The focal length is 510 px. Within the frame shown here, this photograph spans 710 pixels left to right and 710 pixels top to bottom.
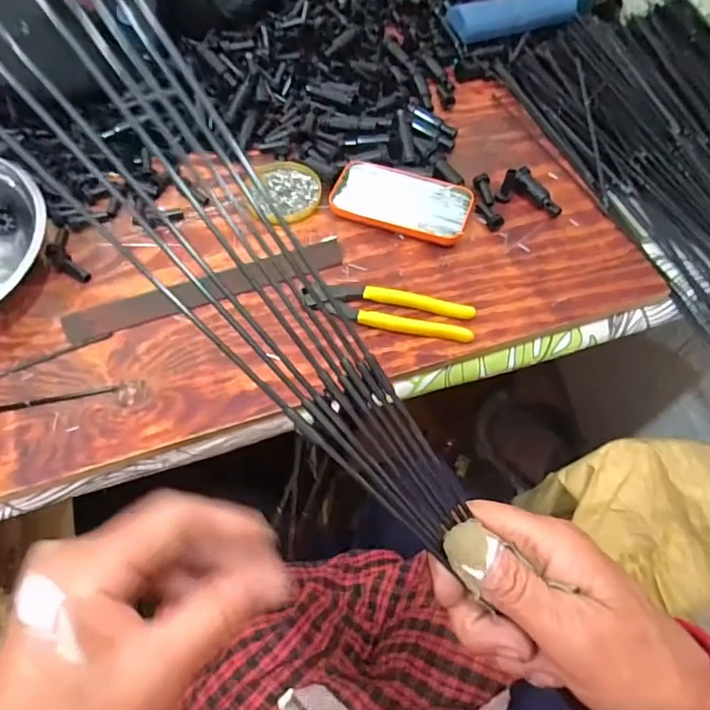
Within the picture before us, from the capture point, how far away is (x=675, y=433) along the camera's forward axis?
2.874ft

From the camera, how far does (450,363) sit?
480 millimetres

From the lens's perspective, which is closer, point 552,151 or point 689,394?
point 552,151

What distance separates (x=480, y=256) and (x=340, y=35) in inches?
15.35

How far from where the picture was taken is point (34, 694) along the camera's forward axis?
0.575ft

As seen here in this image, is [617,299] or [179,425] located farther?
[617,299]

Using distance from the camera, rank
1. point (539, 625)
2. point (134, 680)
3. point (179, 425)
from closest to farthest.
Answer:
point (134, 680) < point (539, 625) < point (179, 425)

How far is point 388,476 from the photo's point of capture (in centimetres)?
22.9

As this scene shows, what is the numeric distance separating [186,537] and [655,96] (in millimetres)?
700

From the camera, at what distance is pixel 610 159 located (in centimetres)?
59.2

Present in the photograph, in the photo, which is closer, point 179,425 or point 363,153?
point 179,425

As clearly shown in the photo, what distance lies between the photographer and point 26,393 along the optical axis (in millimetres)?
445

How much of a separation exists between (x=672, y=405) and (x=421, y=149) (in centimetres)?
62.8

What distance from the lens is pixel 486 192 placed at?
1.882ft

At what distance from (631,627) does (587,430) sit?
3.307 ft

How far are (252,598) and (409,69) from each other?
26.46 inches

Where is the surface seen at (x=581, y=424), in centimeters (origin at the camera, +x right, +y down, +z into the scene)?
(50.0, 15.3, 113.6)

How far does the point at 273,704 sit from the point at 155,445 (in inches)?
9.64

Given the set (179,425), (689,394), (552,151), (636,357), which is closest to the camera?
(179,425)

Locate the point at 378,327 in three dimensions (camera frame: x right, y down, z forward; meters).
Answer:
(0.022, -0.026, 0.482)

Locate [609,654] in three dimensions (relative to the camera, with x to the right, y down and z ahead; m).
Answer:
(0.096, 0.112, 0.193)

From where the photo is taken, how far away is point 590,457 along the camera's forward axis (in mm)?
636

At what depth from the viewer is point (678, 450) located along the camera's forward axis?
63.5 centimetres
